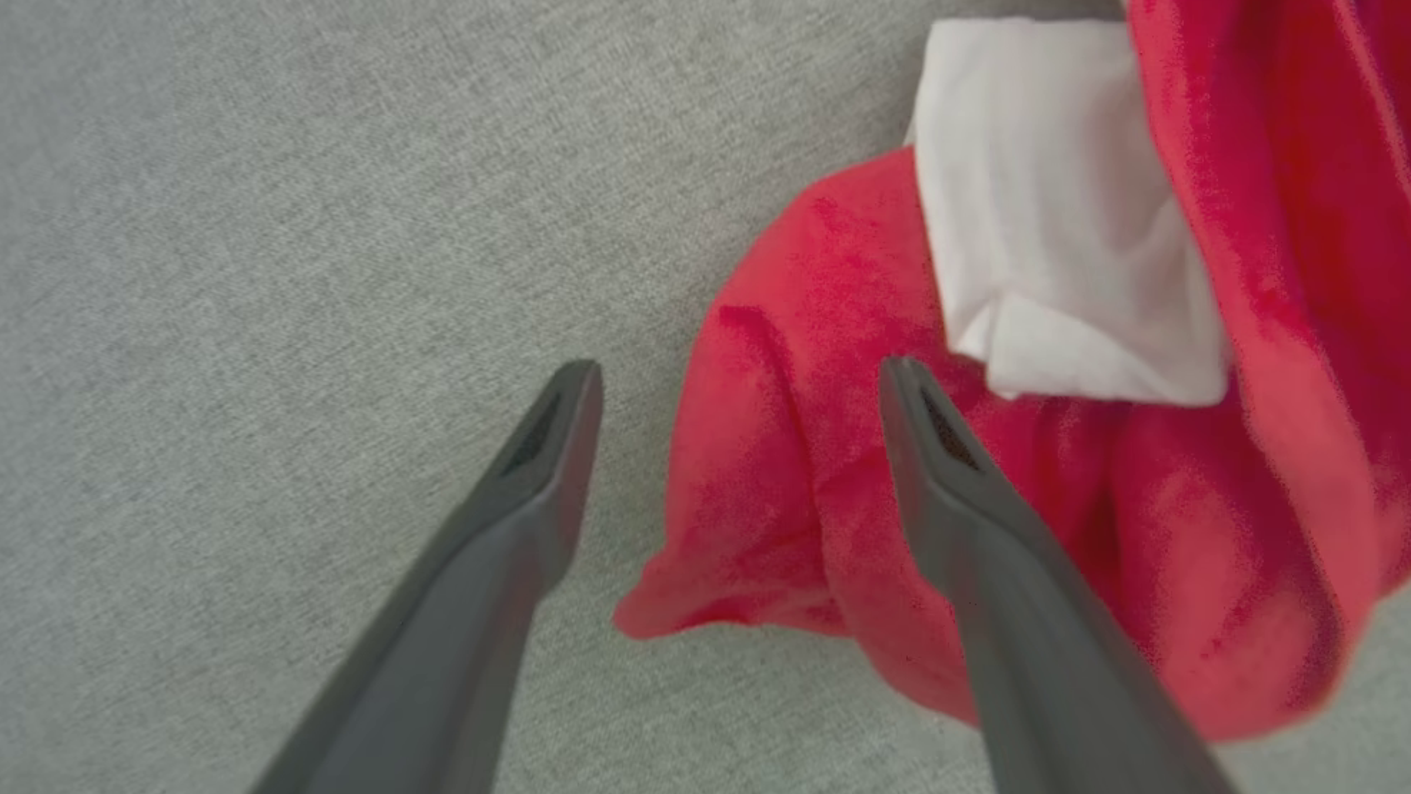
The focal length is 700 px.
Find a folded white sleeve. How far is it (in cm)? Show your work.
Position in the image: (1058, 228)
Edge pixels: (1025, 17), (1097, 398)
Size in the image = √((1097 − 1025)² + (398 − 17)²) = 388 px
Real size ≈ 6.3 cm
Depth = focal length × real size / size in the image = 700 × 6.3 / 388 = 11.4 cm
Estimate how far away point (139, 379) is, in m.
0.148
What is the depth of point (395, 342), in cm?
14.5
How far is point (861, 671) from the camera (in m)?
0.146
